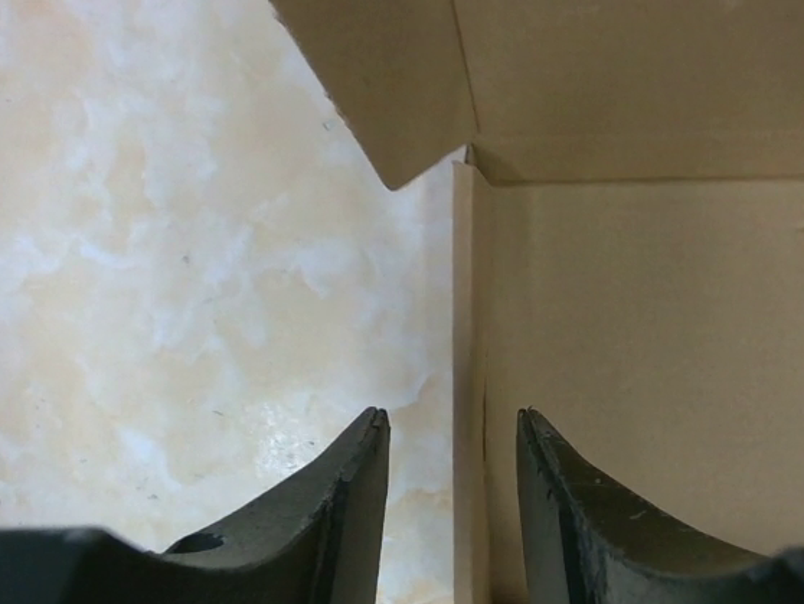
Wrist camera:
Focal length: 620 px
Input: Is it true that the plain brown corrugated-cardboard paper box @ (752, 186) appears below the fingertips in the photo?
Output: No
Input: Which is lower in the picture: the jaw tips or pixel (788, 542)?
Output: Pixel (788, 542)
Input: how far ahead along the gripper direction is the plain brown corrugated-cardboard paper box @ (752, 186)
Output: About 6.6 cm
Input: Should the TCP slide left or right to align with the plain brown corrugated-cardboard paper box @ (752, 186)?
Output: Right
